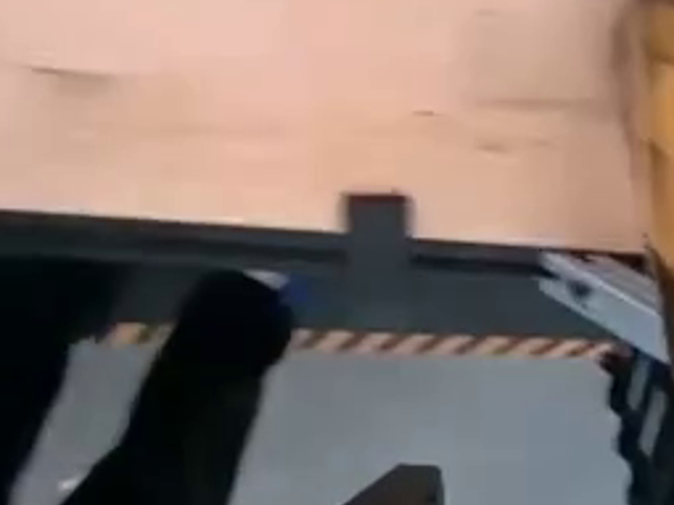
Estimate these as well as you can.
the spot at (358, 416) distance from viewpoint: 59.4 in
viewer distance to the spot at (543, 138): 12.5 in
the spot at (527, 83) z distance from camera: 12.1 in
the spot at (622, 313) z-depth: 13.0 in
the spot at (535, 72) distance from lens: 12.0 in
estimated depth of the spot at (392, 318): 14.2 in
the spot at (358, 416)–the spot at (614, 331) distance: 47.5 in
